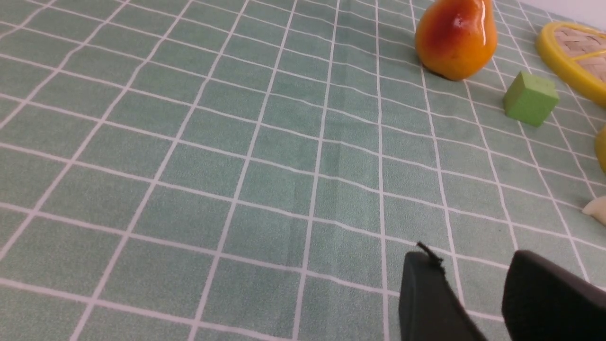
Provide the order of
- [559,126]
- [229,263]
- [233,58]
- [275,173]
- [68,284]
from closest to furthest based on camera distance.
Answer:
1. [68,284]
2. [229,263]
3. [275,173]
4. [233,58]
5. [559,126]

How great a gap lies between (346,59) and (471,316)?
0.274 metres

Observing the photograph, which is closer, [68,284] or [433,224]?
[68,284]

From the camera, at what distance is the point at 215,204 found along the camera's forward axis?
0.819ft

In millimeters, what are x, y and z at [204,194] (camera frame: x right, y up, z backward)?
(-60, -11, -253)

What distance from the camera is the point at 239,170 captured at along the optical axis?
27.5 centimetres

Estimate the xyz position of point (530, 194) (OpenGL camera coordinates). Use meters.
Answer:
(0.182, -0.015, -0.350)

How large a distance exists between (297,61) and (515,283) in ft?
1.070

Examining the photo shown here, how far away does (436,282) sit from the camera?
0.323ft

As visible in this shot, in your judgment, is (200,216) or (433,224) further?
(433,224)

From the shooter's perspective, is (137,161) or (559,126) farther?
(559,126)

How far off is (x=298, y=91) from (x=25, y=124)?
19.7cm

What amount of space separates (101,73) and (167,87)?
0.045m

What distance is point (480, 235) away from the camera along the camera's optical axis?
297 millimetres

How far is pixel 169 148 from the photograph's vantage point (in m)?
0.272

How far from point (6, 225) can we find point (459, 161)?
0.312 metres

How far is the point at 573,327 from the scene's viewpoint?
0.088m

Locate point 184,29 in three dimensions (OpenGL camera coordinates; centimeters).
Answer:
(-10.8, 13.1, -38.4)

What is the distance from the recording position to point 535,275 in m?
0.102

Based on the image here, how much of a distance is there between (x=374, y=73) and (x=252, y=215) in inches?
9.24

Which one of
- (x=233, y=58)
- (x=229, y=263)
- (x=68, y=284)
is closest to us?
(x=68, y=284)

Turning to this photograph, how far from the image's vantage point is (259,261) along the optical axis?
231 millimetres

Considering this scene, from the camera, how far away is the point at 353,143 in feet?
1.091
